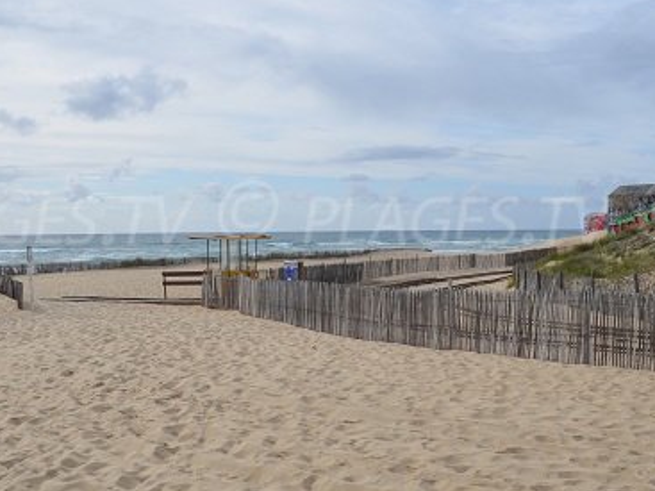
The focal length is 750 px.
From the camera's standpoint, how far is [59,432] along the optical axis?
20.9 ft

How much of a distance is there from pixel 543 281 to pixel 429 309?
491 centimetres

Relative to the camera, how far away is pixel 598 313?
9.23 m

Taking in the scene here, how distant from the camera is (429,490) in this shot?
15.3ft

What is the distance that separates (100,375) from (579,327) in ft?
19.0

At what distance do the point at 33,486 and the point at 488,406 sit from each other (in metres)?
4.00

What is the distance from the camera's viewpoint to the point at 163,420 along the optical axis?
6.66m

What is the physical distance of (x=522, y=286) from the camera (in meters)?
15.2

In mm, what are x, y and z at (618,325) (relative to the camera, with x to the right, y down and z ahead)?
(3448, 956, 9057)

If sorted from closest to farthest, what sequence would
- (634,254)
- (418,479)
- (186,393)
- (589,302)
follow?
(418,479) → (186,393) → (589,302) → (634,254)

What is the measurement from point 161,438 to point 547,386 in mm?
4092

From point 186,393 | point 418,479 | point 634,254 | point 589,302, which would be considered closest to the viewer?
point 418,479

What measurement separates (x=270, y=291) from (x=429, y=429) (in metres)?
8.64

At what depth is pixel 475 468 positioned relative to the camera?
5049 millimetres

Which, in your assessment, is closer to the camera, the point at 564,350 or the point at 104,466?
the point at 104,466

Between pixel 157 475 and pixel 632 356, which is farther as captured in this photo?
pixel 632 356

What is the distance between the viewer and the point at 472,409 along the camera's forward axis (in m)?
6.86

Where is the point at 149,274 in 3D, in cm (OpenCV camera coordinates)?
(-830, 134, 3464)

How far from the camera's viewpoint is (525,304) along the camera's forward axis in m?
9.83

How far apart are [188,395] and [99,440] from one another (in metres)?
1.55

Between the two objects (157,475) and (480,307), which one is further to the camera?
(480,307)

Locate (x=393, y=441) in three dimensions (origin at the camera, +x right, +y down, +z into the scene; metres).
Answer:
(0.51, 1.51, 5.81)

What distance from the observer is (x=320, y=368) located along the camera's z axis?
904 cm
